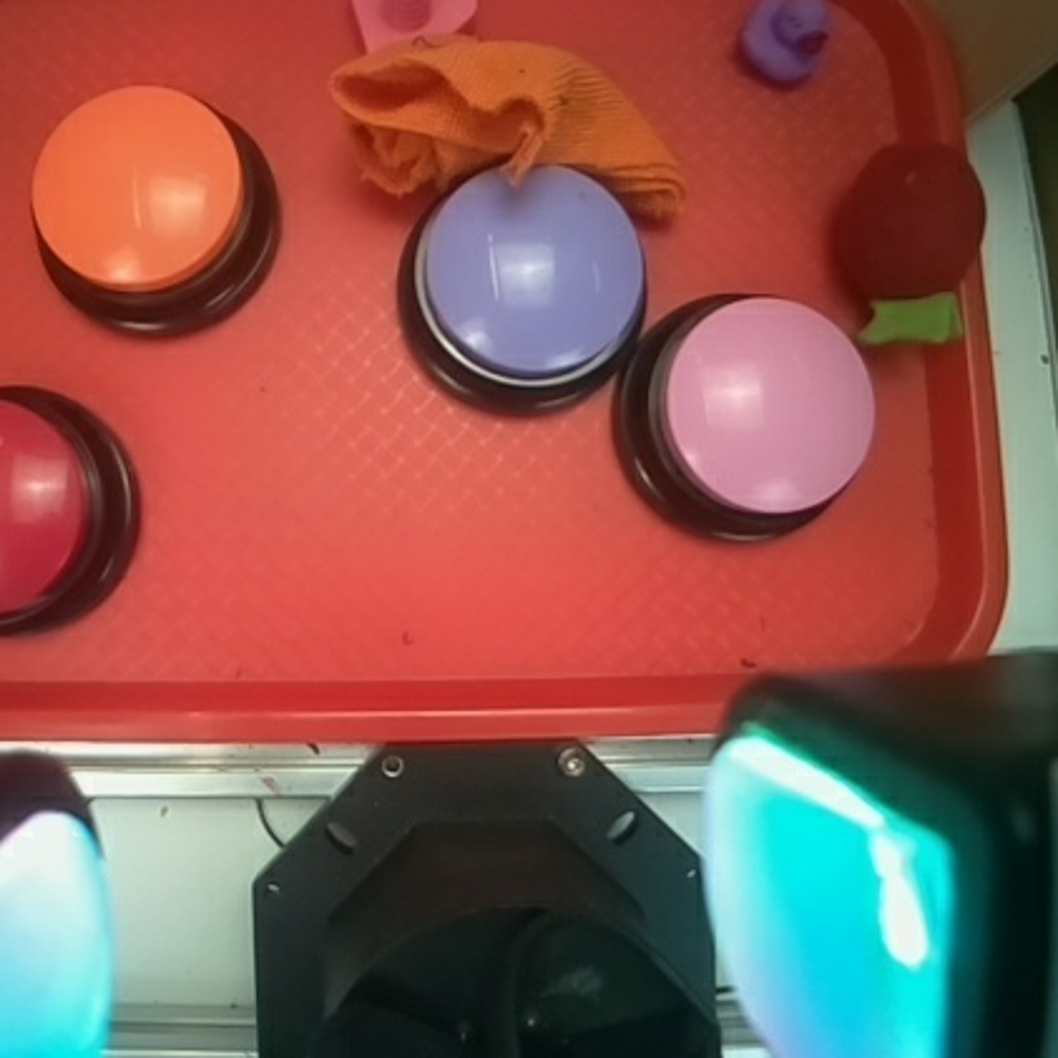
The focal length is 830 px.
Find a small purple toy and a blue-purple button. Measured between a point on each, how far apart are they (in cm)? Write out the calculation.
Small purple toy: pixel (787, 38), depth ≈ 29.4 cm
Blue-purple button: pixel (531, 270), depth ≈ 26.7 cm
Offset across the image ≈ 13.9 cm
Depth offset = 29.4 - 26.7 = 2.7 cm
Straight-line distance = √(offset across the image² + depth offset²) = √(13.9² + 2.7²) = 14.2 cm
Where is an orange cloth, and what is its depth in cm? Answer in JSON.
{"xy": [496, 104], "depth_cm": 23.8}
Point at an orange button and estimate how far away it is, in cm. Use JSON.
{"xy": [147, 192], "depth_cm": 27.1}
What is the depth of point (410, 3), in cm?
28.8
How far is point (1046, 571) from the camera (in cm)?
30.6
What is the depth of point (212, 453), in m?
0.298
